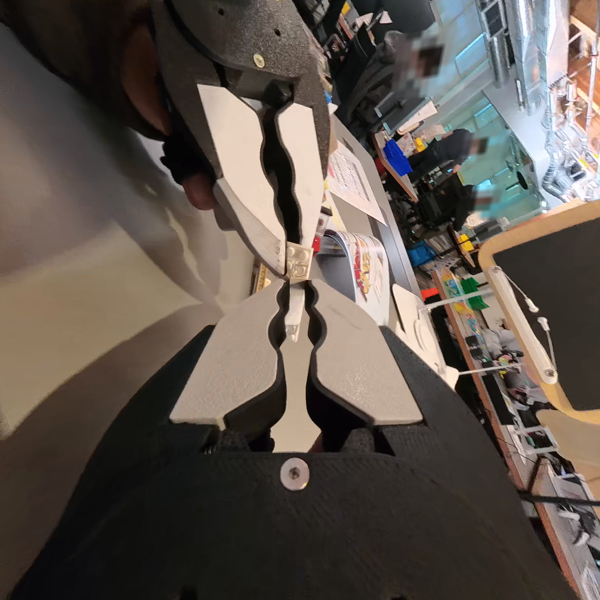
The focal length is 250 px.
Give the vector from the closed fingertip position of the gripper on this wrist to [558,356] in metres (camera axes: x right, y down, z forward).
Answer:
(0.416, 0.099, 0.259)

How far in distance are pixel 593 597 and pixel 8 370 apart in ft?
7.169

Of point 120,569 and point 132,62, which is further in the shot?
point 132,62

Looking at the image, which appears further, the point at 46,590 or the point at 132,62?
the point at 132,62

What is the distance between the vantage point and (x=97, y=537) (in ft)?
0.137

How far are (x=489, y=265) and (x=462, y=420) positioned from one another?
551mm

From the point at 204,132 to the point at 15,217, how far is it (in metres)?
0.119

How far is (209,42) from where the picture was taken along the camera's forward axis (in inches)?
4.37

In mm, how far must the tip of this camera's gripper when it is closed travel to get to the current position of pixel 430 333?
508

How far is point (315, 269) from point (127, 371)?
236 mm

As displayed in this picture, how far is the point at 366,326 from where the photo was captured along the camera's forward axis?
9.5cm

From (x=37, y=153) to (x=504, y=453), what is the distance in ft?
5.815

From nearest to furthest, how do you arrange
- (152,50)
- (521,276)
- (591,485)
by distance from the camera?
(152,50) < (521,276) < (591,485)

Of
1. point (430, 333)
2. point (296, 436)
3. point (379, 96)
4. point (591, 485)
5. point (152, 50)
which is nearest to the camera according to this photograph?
point (152, 50)

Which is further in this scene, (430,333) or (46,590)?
(430,333)

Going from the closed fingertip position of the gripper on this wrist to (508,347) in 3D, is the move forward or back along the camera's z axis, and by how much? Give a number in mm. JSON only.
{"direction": "forward", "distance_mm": 1744}

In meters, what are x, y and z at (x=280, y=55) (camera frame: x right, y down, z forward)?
(-0.010, -0.127, 0.131)

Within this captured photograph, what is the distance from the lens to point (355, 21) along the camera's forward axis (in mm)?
3671

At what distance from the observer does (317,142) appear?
0.482 ft

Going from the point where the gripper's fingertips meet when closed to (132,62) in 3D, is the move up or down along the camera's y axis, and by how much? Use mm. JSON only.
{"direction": "up", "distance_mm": 127}

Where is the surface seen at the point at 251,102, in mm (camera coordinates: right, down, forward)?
(-28, -113, 143)

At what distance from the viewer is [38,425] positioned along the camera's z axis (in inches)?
4.52

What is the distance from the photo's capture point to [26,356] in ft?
0.394

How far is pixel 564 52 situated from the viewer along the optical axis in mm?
4084

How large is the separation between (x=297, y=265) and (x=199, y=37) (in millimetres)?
108

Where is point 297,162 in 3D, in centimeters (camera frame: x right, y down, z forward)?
(-0.1, -7.6, 13.9)

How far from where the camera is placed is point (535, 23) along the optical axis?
4.007 meters
